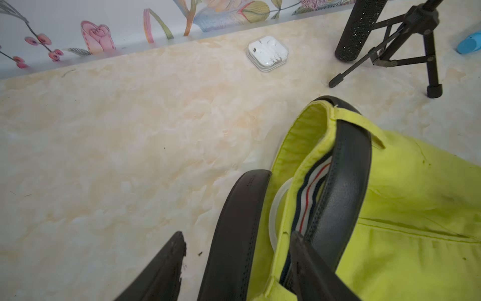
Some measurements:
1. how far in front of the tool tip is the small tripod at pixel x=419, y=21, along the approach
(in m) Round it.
Approximately 0.20 meters
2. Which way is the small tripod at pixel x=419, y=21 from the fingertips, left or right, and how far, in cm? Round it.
Right: 24 centimeters
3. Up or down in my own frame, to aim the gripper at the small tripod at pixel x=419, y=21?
Up
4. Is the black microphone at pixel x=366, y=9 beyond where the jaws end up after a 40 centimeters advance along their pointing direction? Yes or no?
No
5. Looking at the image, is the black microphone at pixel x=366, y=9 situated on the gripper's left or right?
Right
